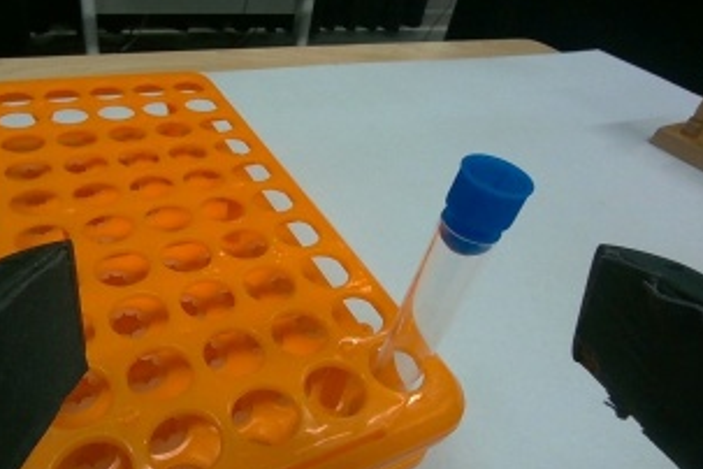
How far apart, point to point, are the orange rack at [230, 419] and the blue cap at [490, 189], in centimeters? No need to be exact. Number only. 9
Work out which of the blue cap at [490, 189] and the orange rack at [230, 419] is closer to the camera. blue cap
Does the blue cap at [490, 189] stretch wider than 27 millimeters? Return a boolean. False
